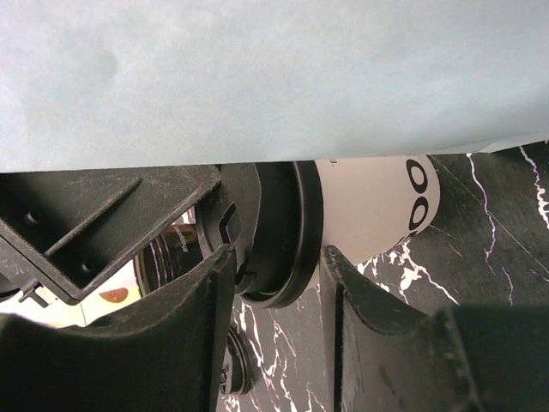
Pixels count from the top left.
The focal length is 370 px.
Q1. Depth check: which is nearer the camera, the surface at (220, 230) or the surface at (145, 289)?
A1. the surface at (220, 230)

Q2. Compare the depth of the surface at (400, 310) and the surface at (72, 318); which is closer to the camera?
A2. the surface at (400, 310)

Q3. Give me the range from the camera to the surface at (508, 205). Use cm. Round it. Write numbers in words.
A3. eighteen centimetres

